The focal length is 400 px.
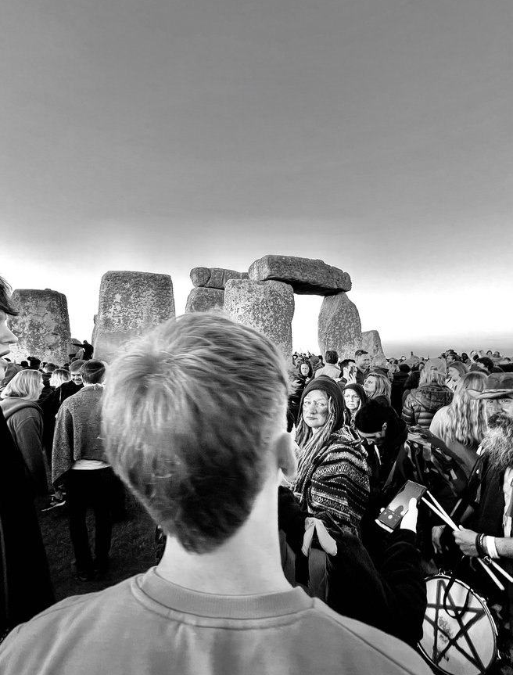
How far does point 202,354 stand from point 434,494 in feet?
5.69

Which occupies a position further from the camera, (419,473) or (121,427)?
(419,473)

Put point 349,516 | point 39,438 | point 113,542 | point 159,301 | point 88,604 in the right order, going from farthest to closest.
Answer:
point 159,301
point 113,542
point 39,438
point 349,516
point 88,604

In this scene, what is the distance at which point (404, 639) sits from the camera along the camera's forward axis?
0.99 m

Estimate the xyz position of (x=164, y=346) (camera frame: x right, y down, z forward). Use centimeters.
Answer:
(-12, 1, 54)

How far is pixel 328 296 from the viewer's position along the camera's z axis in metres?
11.4

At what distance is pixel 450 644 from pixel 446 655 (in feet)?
0.15

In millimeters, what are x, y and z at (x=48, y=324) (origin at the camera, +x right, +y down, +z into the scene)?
(-5042, -309, 9743)

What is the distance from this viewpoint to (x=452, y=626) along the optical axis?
4.78 ft

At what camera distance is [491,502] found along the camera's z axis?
5.23 ft

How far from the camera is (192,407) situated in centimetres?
48

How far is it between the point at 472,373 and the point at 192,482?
8.89ft

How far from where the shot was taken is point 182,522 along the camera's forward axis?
48 centimetres

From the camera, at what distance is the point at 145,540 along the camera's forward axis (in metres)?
3.20

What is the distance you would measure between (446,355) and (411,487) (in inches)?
431

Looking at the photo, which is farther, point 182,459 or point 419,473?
point 419,473

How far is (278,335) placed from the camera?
30.9 ft

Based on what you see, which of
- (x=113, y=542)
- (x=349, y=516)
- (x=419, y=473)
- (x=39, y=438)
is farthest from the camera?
(x=113, y=542)

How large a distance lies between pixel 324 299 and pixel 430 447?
9.66 meters

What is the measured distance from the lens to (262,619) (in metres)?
0.42

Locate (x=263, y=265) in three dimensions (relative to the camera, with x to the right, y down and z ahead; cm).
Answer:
(16, -178, 1010)

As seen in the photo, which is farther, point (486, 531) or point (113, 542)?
point (113, 542)

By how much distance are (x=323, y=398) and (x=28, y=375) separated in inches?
87.9
